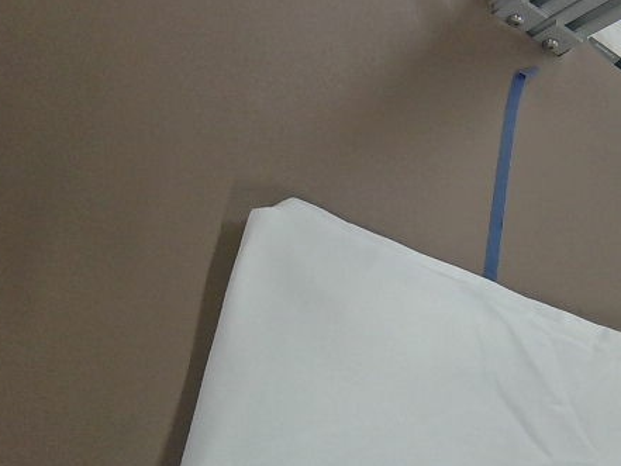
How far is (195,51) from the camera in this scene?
1.005ft

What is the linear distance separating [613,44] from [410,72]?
0.356 meters

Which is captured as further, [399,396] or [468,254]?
[468,254]

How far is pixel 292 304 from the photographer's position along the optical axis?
30.3 centimetres

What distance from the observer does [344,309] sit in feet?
1.038

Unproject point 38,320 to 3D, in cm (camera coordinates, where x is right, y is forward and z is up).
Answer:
(-10.1, 25.3, -3.3)

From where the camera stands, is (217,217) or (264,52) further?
(264,52)

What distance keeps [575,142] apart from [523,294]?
4.75 inches

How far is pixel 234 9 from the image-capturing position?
32.1 cm

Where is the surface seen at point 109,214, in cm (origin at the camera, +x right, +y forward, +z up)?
(-8.1, 27.3, 0.7)

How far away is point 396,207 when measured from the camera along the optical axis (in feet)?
1.130

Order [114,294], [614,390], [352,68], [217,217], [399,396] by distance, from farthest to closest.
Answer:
[614,390], [352,68], [399,396], [217,217], [114,294]

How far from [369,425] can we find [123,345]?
0.120m

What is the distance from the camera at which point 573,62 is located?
44.2 cm

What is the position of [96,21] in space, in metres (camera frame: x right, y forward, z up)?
(-0.091, 0.287, 0.090)

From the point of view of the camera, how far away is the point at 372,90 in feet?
1.156

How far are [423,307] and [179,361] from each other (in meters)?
0.130

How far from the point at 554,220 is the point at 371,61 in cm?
15.5

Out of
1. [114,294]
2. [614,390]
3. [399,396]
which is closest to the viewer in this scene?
[114,294]

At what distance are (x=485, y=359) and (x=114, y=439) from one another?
19.4 centimetres

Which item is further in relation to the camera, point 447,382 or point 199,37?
point 447,382

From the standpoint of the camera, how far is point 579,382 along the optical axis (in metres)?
0.384

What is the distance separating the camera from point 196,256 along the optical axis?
0.943 ft
